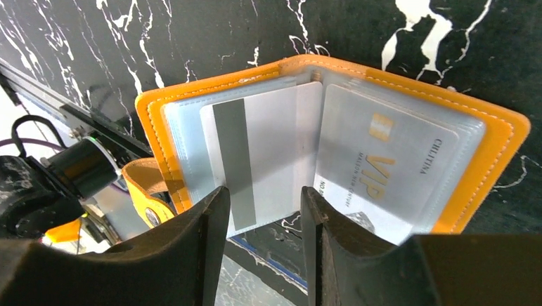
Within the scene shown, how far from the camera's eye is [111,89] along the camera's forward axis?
0.286 meters

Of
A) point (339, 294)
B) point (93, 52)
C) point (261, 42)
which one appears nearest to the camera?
point (339, 294)

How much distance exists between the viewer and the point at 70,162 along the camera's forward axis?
335 mm

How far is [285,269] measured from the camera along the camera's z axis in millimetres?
282

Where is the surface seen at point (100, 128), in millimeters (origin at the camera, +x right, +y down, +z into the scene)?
(-205, -29, 369)

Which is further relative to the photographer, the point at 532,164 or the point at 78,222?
the point at 78,222

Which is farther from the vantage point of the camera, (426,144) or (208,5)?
(208,5)

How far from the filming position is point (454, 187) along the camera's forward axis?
11.5 centimetres

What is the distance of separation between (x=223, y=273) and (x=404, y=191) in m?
0.339

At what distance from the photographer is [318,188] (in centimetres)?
16.8

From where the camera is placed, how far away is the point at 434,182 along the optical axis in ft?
0.390

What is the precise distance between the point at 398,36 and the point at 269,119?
0.059m

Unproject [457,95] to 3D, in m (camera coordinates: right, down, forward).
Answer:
(0.065, -0.020, 0.104)

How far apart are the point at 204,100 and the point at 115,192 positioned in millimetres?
475

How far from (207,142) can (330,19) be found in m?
0.071

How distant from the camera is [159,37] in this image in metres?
0.196

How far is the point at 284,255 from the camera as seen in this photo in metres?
0.270

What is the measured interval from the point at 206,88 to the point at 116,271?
8.8cm

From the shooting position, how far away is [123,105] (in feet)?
0.957

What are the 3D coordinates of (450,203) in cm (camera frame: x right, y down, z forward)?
(7.3, 2.0, 12.0)

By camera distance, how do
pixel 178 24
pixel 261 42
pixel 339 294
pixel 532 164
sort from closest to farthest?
pixel 339 294 < pixel 532 164 < pixel 261 42 < pixel 178 24

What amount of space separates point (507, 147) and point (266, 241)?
0.211m
